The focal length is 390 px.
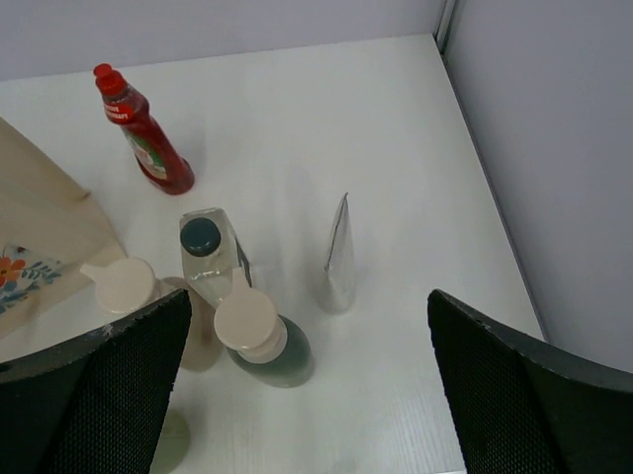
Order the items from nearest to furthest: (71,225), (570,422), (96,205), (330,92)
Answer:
(570,422), (71,225), (96,205), (330,92)

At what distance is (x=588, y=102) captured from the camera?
39.8cm

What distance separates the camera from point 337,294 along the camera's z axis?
1.366 ft

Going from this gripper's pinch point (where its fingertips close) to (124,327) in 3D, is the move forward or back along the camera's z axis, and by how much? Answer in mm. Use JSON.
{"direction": "back", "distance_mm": 48}

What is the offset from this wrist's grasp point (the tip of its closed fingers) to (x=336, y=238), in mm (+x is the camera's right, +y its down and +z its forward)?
(21, -22, 179)

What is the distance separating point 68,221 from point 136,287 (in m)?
0.24

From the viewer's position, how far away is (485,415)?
9.7 cm

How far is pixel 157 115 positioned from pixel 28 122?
22.7cm

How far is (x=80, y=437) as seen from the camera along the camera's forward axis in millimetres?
80

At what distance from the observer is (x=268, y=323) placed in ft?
0.93

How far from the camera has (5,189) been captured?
391 millimetres

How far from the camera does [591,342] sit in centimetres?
43.8

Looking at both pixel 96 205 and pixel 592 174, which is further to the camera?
pixel 96 205

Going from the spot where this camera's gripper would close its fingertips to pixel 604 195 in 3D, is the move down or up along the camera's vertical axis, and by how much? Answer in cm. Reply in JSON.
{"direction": "up", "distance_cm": 6.7}

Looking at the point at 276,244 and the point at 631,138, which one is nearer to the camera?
the point at 631,138

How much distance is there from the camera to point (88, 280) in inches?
20.71

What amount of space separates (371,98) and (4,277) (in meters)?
0.56

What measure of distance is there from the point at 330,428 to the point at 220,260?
0.24 m

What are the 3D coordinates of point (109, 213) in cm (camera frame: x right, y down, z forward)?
(-30.9, -4.0, 57.5)

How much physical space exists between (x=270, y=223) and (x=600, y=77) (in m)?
0.41

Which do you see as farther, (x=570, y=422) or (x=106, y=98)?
(x=106, y=98)

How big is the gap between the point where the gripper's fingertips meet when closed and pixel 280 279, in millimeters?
374

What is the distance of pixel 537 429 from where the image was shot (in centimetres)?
7.5

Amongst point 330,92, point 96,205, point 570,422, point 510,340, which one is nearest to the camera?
point 570,422

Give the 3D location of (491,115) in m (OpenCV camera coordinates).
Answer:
(0.272, -0.196, 0.600)

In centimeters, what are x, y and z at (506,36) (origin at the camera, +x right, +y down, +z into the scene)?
(26.2, -28.2, 52.8)

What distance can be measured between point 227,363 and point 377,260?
0.768 feet
